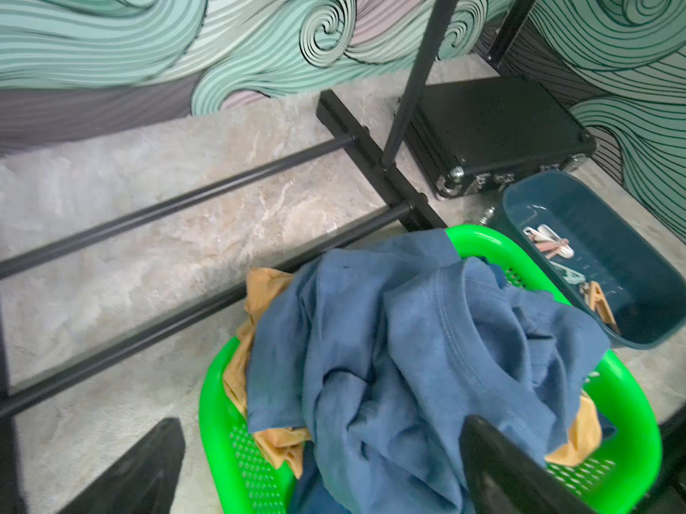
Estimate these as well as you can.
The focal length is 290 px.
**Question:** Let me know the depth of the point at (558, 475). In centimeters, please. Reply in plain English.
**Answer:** The point at (558, 475) has a depth from the camera of 29.0 centimetres.

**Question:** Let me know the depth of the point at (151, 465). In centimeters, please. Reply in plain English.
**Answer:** The point at (151, 465) has a depth from the camera of 7.1 centimetres.

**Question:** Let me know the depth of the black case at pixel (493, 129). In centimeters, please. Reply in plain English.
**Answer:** The black case at pixel (493, 129) has a depth from the camera of 51.5 centimetres.

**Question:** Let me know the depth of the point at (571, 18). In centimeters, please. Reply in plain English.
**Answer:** The point at (571, 18) has a depth from the camera of 65.1 centimetres.

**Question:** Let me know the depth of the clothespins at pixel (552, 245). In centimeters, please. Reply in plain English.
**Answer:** The clothespins at pixel (552, 245) has a depth from the camera of 47.6 centimetres.

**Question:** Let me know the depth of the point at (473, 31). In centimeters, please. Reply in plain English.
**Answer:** The point at (473, 31) has a depth from the camera of 71.5 centimetres.

